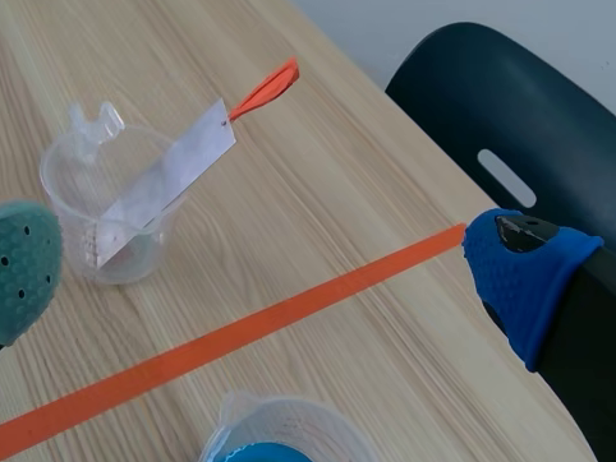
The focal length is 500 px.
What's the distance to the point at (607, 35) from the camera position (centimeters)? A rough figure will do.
89cm
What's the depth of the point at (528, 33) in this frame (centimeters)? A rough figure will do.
96cm
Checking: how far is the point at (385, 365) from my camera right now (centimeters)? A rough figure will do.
39cm
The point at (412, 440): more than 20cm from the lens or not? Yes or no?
yes
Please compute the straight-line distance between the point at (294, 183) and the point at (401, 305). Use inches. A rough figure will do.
6in
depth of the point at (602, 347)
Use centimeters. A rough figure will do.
8cm
